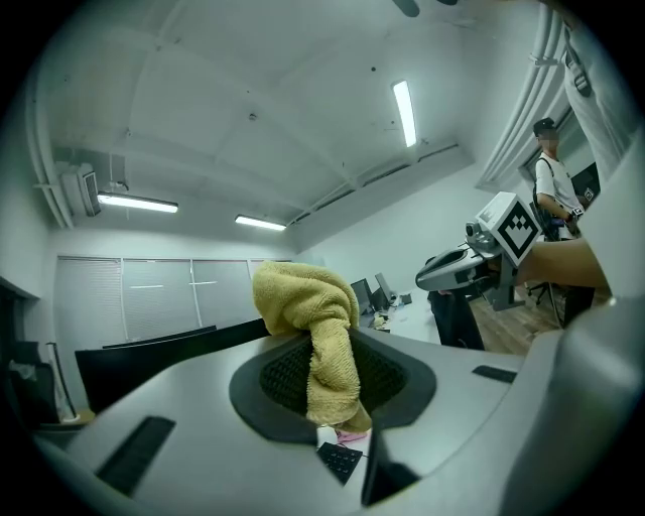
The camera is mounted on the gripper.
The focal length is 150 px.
pixel (x=199, y=290) depth = 7.0 feet
distance pixel (x=262, y=138) to pixel (x=244, y=130) = 1.0 feet
range to pixel (x=223, y=168) = 7.0 feet
camera-to-pixel (x=189, y=275) distance = 6.9 feet
